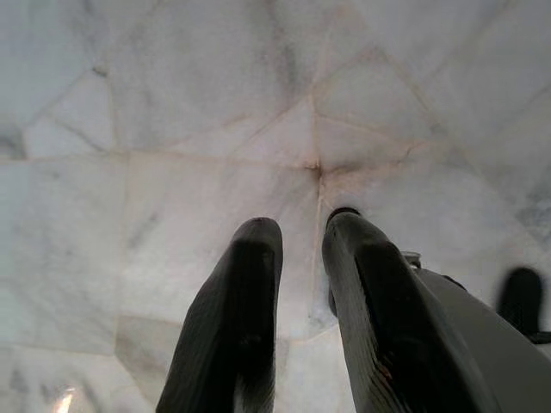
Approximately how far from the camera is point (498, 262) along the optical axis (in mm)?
619

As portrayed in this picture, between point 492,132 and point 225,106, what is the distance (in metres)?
0.487

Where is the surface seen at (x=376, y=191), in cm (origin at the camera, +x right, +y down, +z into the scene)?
(17.6, -2.1, 63.5)

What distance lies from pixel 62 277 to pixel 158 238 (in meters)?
0.228

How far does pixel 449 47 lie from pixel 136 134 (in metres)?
0.604

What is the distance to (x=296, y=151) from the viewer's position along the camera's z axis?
64.8cm

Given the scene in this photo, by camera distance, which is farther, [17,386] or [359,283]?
[17,386]

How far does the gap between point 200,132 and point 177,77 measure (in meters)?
0.115

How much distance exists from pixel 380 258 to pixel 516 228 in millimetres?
678

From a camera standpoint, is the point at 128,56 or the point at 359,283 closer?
the point at 359,283

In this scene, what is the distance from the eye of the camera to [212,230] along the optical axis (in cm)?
67.1

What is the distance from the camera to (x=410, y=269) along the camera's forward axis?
0.230 ft

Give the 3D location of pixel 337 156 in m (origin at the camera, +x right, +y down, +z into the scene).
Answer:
(0.107, -0.086, 0.641)

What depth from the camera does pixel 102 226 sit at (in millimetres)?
695

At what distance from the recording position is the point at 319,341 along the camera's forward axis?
25.76 inches

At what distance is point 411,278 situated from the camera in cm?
6.7

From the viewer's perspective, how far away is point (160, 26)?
66.8 cm

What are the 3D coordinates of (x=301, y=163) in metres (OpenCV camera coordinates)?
(0.041, -0.072, 0.648)

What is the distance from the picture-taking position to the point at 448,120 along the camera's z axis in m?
0.621

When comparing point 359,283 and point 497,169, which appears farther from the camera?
point 497,169

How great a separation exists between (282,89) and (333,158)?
0.522ft
